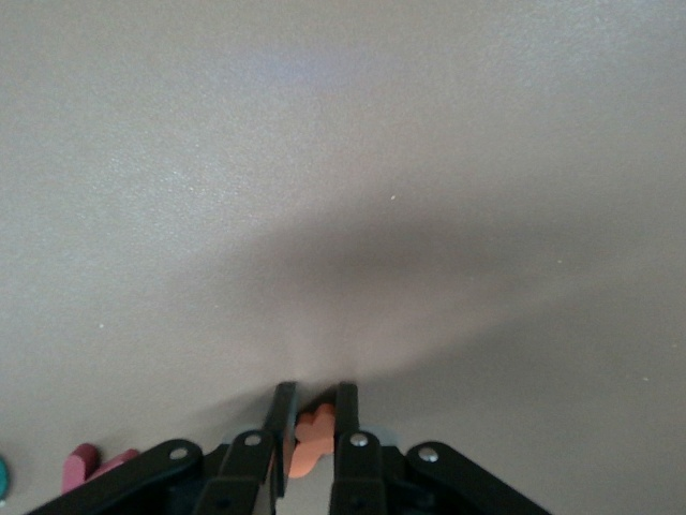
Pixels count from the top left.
Is the surface at [430, 134] less than 300 mm out from the lens?
(A) Yes
(B) No
(A) Yes
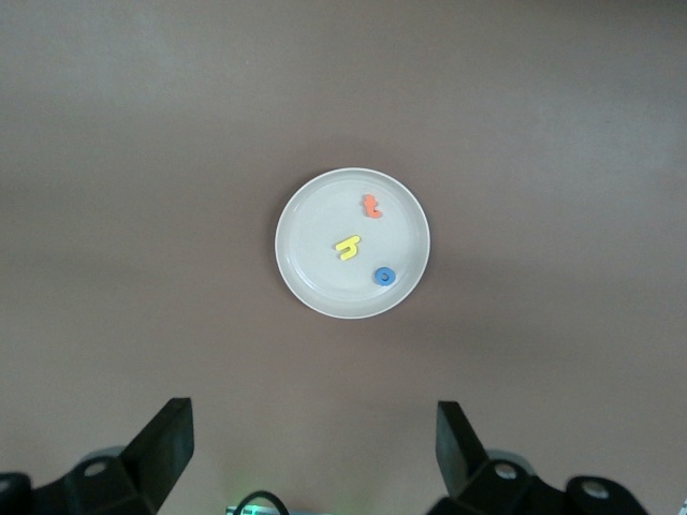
Is the surface at [150, 93] less than 1000 mm out from the lens?
(A) Yes
(B) No
(A) Yes
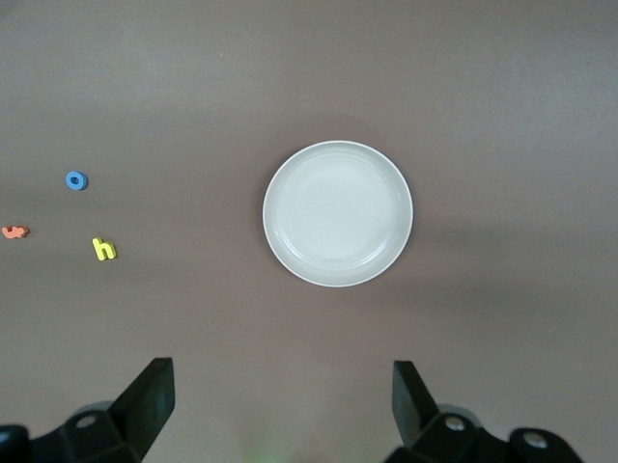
Is the surface at [29, 159] less than 300 mm out from the lens?
(A) No
(B) Yes
(A) No
